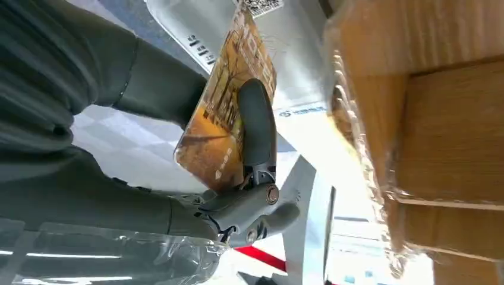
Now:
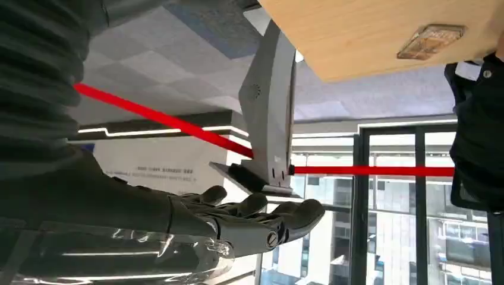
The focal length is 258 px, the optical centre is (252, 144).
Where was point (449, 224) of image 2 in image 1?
out of view
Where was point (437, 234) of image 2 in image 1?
out of view
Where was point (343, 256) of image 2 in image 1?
out of view
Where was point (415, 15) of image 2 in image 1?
out of view
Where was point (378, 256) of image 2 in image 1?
out of view
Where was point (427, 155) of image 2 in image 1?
out of view
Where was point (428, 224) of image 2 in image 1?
out of view
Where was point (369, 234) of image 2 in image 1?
out of view
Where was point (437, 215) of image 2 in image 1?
out of view
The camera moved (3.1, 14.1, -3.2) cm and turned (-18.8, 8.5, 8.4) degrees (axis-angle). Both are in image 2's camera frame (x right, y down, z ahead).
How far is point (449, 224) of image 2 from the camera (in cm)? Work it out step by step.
Match in image 1: out of view, so can't triangulate
Estimated depth ≈ 302.7 cm
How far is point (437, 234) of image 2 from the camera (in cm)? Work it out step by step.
Match in image 1: out of view, so can't triangulate
Estimated depth ≈ 305.5 cm
